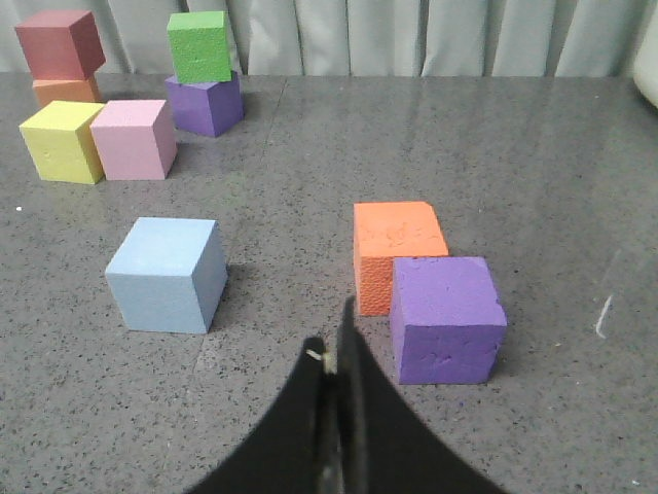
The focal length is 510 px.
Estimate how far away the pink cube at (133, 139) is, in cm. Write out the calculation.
Actual span ≈ 8.2 cm
Opposite edges: (94, 139), (175, 139)
Span in the image = 175 − 94 = 81 px
Depth = focal length × actual span / span in the image = 510 × 8.2 / 81 = 51.6 cm
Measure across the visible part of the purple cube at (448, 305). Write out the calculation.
Actual span ≈ 8.0 cm
Opposite edges: (448, 257), (448, 383)
Span in the image = 383 − 257 = 126 px
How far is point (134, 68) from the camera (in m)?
0.750
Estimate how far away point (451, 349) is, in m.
0.307
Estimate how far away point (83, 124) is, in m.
0.495
